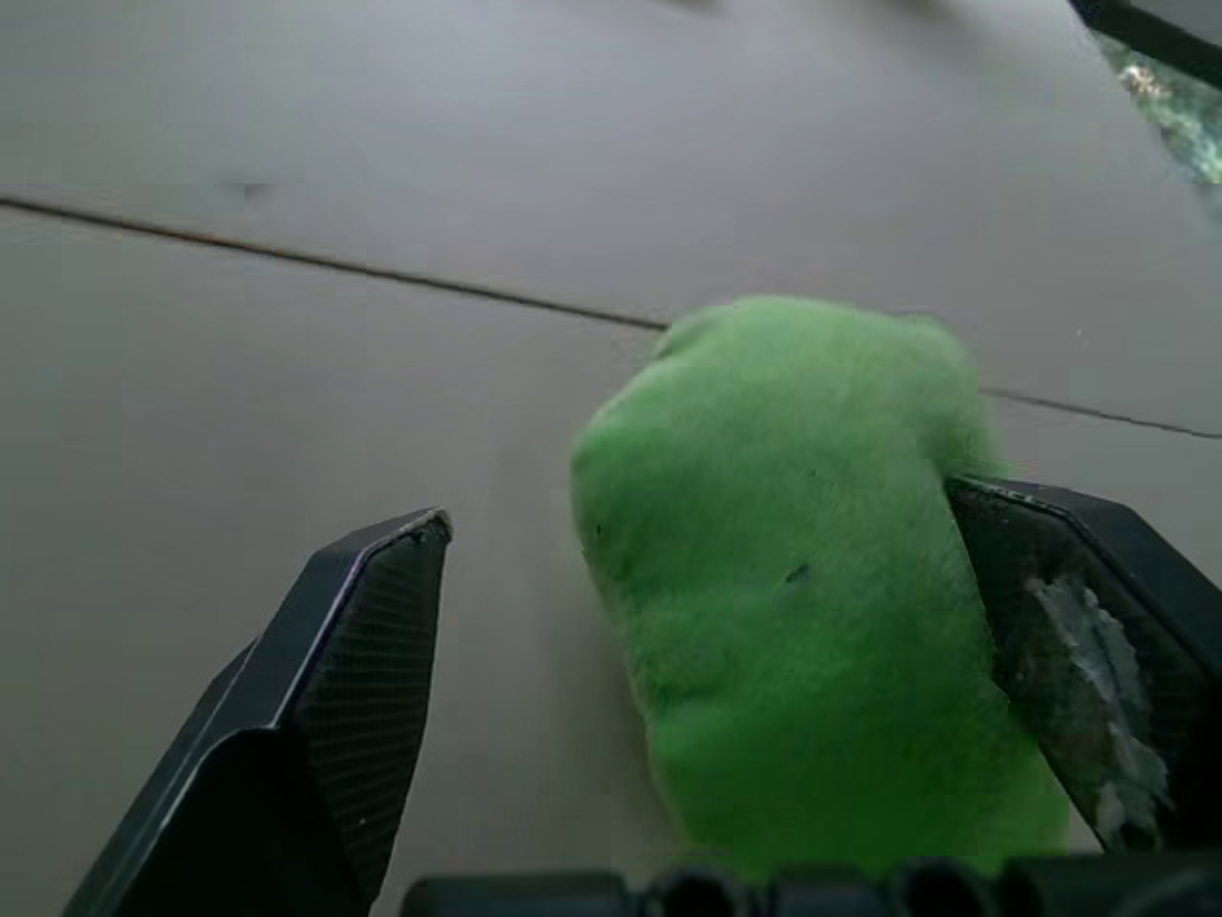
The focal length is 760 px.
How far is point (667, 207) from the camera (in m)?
0.214
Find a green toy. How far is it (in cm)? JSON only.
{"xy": [814, 574], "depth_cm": 9.5}
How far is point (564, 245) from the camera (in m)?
0.190
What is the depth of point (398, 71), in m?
0.201
